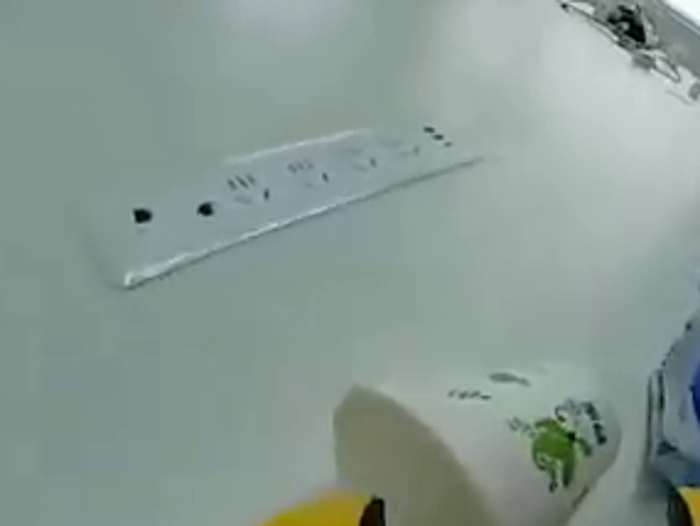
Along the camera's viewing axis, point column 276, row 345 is 20.9 centimetres out.
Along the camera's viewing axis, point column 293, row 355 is 20.9 centimetres out.
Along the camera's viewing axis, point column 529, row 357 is 24.1 centimetres out.
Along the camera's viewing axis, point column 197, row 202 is 25.6 centimetres out.
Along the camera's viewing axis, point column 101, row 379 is 17.5 centimetres out.
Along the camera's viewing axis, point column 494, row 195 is 34.5 centimetres out.
